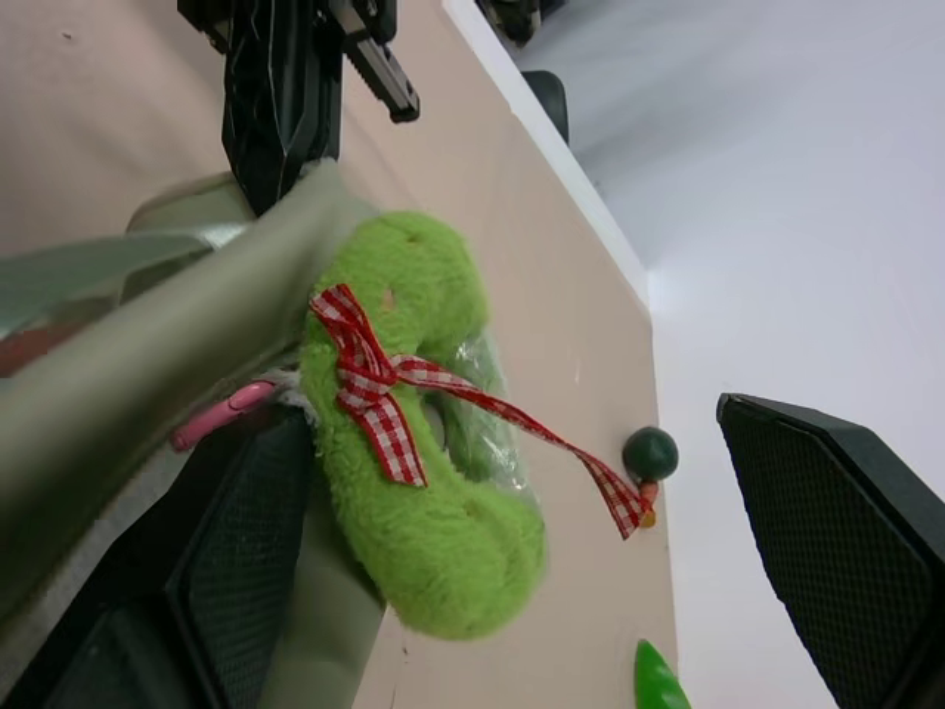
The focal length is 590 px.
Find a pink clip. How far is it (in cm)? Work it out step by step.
Pixel: (254, 395)
Opposite edges: (171, 446), (272, 382)
Span in pixels = sqrt((272 - 171)^2 + (446 - 382)^2) = 120 px
True span ≈ 1.9 cm
Distance = focal length * true span / span in pixels = 590 * 1.9 / 120 = 9.3 cm
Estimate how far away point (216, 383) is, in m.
0.09
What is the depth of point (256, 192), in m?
0.15
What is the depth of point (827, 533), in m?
0.07
